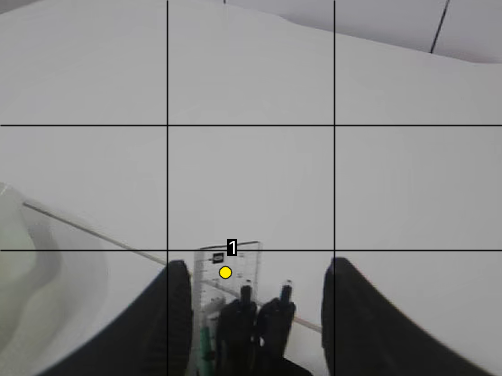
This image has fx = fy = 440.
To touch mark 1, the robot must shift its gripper 0 inches left, 2 inches down and 2 inches forward.
